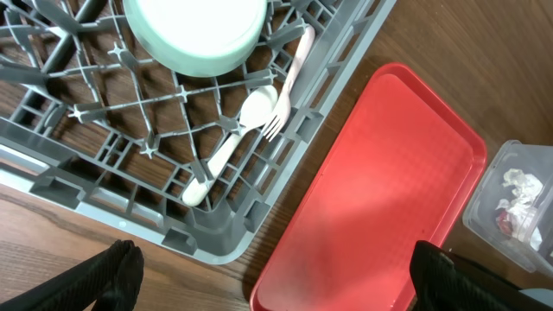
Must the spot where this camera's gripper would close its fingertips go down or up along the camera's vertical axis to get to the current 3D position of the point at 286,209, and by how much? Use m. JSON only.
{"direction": "down", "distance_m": 0.038}

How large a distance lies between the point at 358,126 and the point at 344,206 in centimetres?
11.6

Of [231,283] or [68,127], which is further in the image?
[231,283]

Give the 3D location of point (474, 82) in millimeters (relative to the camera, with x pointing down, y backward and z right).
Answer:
(-122, -459, 327)

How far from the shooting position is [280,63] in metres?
0.329

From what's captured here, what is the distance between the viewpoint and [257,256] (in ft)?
1.232

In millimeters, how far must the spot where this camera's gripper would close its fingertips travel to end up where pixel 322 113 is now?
183

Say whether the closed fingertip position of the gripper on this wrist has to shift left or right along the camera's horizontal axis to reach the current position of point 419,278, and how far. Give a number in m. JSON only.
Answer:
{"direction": "right", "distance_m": 0.047}

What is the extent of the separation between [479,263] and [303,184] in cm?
44.5

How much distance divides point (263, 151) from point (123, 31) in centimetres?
18.5

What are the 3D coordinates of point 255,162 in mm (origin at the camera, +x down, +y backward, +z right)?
(8, -332, -26)

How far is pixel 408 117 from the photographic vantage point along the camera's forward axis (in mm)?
421

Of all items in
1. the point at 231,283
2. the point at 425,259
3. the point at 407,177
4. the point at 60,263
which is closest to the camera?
the point at 425,259

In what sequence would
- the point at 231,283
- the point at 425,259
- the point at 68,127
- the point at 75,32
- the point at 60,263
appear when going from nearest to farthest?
the point at 425,259, the point at 75,32, the point at 68,127, the point at 60,263, the point at 231,283

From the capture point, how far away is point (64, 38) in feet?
0.810

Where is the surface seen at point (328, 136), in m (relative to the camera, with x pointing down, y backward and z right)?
(-0.026, -0.379, 0.069)

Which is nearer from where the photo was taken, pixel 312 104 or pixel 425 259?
pixel 425 259

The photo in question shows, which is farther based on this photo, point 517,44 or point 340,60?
point 517,44

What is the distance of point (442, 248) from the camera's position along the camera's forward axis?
1.662ft

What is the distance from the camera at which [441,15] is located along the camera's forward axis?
0.410m

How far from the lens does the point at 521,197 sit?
1.693 ft

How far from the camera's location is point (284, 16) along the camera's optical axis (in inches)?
12.60

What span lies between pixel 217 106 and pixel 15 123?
0.593 ft

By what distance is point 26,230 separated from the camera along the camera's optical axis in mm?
277

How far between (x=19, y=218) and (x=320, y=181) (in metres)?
0.335

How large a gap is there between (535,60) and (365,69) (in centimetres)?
37.3

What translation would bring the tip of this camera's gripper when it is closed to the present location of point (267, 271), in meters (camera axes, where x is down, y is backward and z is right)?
(0.125, -0.289, -0.013)
